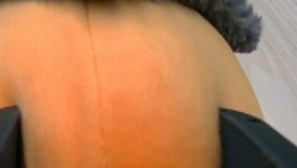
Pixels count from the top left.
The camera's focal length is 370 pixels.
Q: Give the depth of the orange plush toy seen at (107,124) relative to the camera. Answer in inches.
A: Approx. 3.1 in.
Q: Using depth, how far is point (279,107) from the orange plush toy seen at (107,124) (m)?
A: Approx. 0.186 m.
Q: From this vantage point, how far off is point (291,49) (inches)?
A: Approx. 11.1 in.
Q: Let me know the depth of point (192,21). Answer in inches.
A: Approx. 4.7 in.
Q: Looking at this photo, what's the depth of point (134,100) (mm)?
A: Approx. 82 mm.
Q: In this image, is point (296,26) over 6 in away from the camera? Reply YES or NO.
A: YES.
